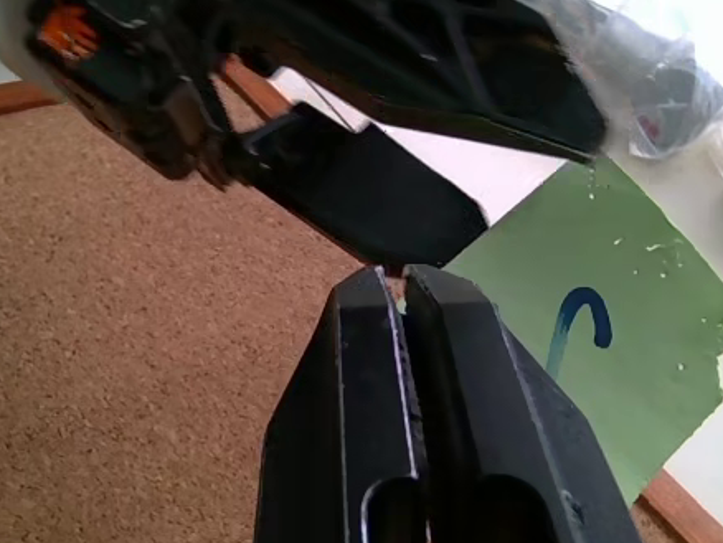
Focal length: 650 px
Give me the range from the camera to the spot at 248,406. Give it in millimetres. That's 215 millimeters.
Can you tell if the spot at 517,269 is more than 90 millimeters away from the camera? Yes
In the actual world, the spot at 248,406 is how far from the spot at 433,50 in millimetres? Close to 151 millimeters.
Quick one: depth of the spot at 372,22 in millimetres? Roughly 91 millimeters from the viewpoint.
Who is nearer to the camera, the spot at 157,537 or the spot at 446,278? The spot at 446,278 is the nearer one.
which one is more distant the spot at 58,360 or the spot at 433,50 Looks like the spot at 58,360.
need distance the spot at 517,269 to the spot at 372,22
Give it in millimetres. Around 59 millimeters, point to point.
